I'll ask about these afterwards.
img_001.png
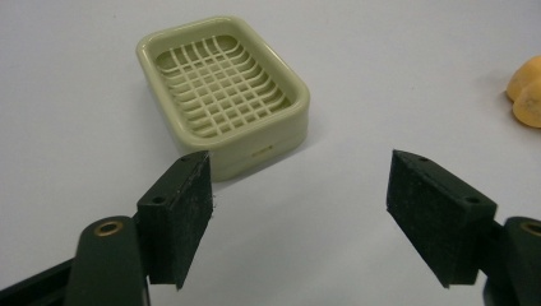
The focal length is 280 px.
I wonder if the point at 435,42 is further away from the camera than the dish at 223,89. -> Yes.
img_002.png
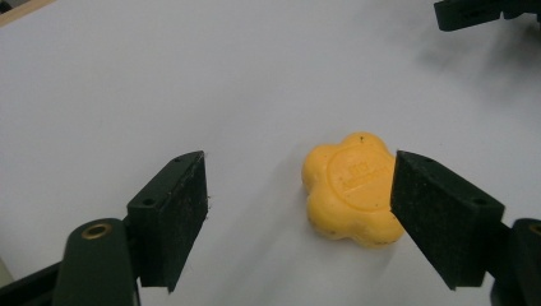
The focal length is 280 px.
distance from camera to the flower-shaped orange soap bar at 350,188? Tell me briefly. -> That's 14.0 centimeters.
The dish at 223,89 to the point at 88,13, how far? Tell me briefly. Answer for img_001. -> It's about 20.2 centimeters.
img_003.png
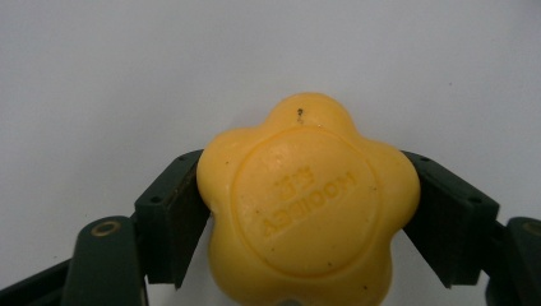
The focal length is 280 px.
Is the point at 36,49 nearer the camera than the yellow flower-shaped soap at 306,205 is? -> No.
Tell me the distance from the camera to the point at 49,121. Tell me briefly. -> Close to 12.1 centimeters.
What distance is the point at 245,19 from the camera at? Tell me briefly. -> Maybe 12.6 centimeters.
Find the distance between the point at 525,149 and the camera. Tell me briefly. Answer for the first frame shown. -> Roughly 18.6 centimeters from the viewpoint.
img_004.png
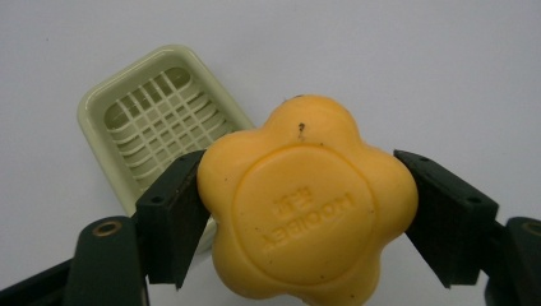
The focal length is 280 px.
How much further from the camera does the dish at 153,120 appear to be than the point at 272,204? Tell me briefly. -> Estimated 11.8 centimeters.
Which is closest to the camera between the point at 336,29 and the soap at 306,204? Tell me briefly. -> I'd say the soap at 306,204.
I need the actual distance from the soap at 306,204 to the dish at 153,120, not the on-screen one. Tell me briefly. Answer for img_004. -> It's about 15.1 centimeters.
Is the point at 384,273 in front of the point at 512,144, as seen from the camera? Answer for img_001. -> Yes.
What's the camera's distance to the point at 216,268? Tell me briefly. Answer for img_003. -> It's about 6.8 centimeters away.
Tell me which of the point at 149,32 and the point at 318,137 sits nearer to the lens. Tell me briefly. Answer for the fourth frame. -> The point at 318,137, by the look of it.
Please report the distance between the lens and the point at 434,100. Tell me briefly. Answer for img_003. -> Somewhere near 11.1 centimeters.
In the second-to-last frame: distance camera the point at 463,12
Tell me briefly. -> Depth: 11.9 centimeters.
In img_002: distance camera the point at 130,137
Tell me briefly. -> Depth: 20.7 centimeters.
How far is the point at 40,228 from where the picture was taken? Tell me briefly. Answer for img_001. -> Estimated at 15.0 centimeters.
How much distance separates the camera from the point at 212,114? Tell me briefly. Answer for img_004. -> Maybe 18.2 centimeters.
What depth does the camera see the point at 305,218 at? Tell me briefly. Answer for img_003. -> Somewhere near 6.3 centimeters.
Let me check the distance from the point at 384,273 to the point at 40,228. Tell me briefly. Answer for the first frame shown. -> Looks like 18.5 centimeters.
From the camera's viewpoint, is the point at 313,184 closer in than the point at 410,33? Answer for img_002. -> Yes.
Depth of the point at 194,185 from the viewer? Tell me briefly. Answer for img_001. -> I'd estimate 8.1 centimeters.
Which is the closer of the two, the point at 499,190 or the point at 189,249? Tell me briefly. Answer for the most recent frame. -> That would be the point at 189,249.
